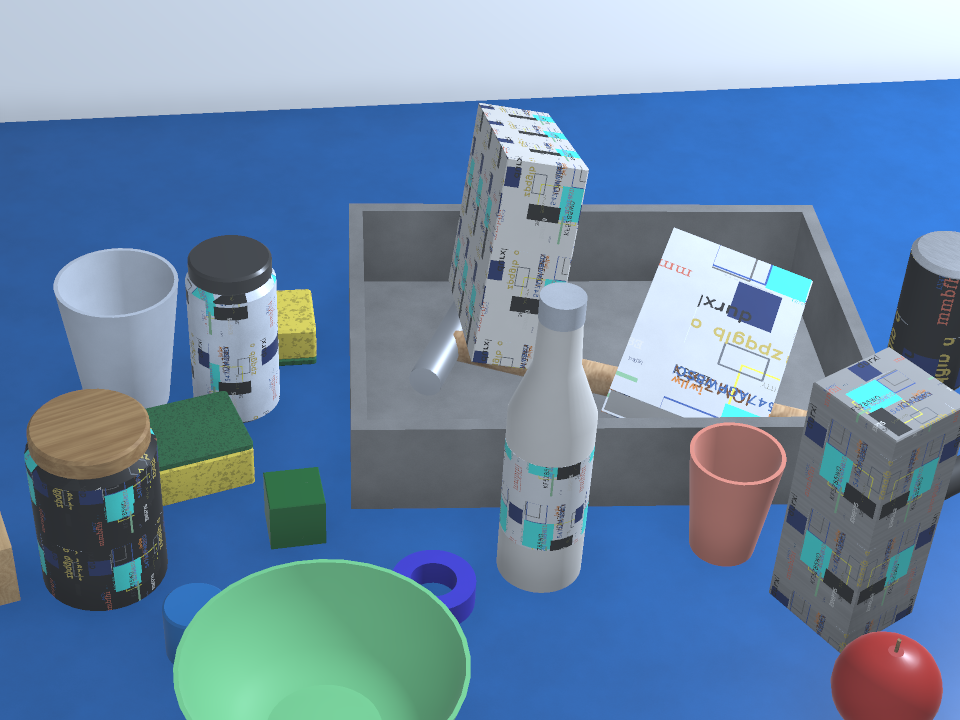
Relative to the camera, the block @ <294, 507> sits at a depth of 1.2 meters.
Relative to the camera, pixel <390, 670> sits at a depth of 1.1 meters.
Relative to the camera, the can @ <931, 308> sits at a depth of 1.3 meters.
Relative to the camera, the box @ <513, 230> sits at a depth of 1.2 meters.
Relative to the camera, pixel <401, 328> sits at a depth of 1.4 meters.
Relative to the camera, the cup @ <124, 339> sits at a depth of 1.2 meters.
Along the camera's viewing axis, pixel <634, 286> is 1.5 meters out.
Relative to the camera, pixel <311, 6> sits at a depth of 1.6 meters.
